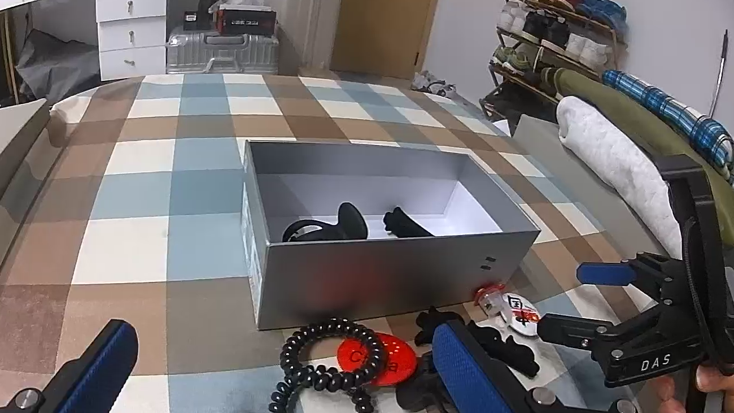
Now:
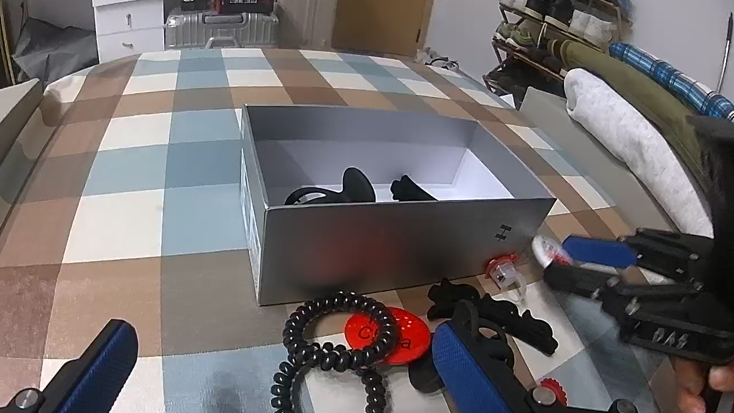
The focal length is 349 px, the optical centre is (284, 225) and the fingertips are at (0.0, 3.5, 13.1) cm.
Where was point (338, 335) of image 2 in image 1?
[331, 358]
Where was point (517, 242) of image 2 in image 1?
[503, 272]
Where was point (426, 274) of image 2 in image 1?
[415, 302]
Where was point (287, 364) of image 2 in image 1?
[284, 384]
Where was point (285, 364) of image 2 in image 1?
[282, 384]
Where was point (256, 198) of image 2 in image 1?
[258, 231]
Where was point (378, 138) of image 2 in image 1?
[372, 172]
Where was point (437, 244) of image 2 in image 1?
[425, 275]
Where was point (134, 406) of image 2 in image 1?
out of view
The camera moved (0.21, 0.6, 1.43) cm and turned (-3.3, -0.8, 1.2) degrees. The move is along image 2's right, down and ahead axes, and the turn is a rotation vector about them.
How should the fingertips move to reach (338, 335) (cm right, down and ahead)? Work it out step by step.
Match in image 1: (331, 358)
Lens distortion: small
Corrected for the turn = (331, 358) rotated by (3.3, 0.8, -1.2) degrees = (338, 335)
Shift in x = 338 - 338 = 0 px, too small to triangulate
Estimated depth ≈ 16.8 cm
Right of the camera ≈ 2.7 cm
Down from the camera ≈ 5.5 cm
Offset = (right, down, depth) - fingertips = (2.7, 5.5, 16.8) - (0.0, 3.5, 13.1) = (2.7, 2.0, 3.7) cm
If I closed now, would that point be between the fingertips? no
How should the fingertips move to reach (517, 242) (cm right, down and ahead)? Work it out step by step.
Match in image 1: (503, 272)
Lens distortion: too large to triangulate
Estimated depth ≈ 19.1 cm
Right of the camera ≈ 15.3 cm
Down from the camera ≈ 1.1 cm
Offset = (right, down, depth) - fingertips = (15.3, 1.1, 19.1) - (0.0, 3.5, 13.1) = (15.3, -2.4, 6.0) cm
If I closed now, would that point be between the fingertips? no
